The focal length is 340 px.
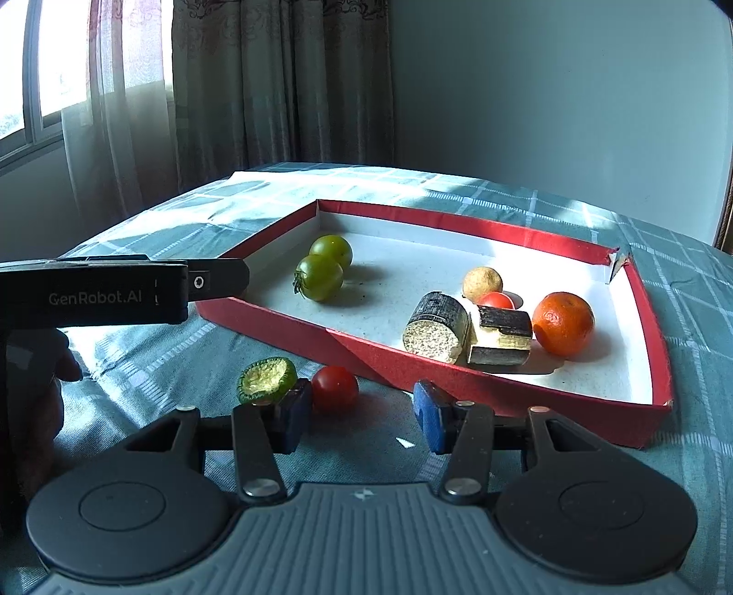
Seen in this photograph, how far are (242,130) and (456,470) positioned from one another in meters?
1.038

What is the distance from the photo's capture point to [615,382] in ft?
0.561

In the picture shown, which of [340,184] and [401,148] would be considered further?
[401,148]

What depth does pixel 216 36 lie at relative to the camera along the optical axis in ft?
2.254

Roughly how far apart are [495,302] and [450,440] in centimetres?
14.5

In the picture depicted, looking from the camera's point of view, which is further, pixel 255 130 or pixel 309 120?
pixel 309 120

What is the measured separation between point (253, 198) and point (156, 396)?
0.392m

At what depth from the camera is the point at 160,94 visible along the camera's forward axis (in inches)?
26.81

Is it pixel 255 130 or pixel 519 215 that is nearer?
pixel 519 215

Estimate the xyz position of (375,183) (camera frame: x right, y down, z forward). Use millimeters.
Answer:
(21, -193, 521)

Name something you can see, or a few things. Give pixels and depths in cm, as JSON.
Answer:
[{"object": "red cherry tomato", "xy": [335, 388], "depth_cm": 16.6}]

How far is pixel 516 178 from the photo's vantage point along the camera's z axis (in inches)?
39.29

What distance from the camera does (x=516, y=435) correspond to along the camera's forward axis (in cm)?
8.1

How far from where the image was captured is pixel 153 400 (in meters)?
0.173

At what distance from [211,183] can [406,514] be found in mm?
717

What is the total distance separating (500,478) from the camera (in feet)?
0.423

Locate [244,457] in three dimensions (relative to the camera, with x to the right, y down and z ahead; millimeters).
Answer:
(-25, 33, 66)

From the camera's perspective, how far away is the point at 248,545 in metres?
0.041
